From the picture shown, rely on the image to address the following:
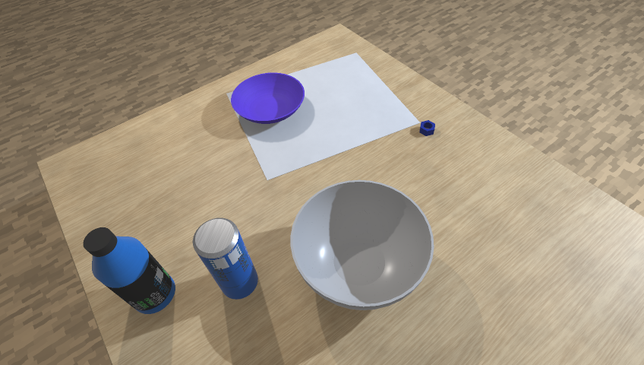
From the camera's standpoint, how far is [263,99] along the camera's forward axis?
0.773m

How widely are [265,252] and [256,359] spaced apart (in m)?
0.148

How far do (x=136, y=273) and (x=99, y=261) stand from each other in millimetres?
42

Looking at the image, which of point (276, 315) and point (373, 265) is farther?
point (373, 265)

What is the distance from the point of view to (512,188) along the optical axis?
0.616 metres

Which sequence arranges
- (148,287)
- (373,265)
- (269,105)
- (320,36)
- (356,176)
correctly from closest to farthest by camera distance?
(148,287) → (373,265) → (356,176) → (269,105) → (320,36)

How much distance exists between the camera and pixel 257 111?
75.3cm

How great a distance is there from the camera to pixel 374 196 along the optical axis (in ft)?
1.826

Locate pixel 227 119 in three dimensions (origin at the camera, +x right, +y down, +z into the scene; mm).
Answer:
(-188, -126, 750)

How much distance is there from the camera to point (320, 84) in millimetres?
801

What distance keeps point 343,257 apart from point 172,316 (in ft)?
0.820

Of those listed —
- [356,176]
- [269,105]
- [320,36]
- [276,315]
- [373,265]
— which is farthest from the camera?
[320,36]

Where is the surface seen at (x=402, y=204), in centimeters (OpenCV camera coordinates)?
(11.4, 3.1, 53.7)

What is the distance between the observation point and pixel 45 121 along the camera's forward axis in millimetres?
1712

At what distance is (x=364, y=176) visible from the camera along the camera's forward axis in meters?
0.646

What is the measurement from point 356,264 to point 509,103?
1419 millimetres

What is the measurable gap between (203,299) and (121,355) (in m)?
0.116

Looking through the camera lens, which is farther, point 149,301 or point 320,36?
point 320,36

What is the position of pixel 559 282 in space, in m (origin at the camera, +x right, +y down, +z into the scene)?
(0.326, 0.137, 0.518)

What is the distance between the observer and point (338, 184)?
54.1cm

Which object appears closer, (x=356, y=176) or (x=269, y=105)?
(x=356, y=176)

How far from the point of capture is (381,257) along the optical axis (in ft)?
1.798

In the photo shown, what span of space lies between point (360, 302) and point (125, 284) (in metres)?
0.287
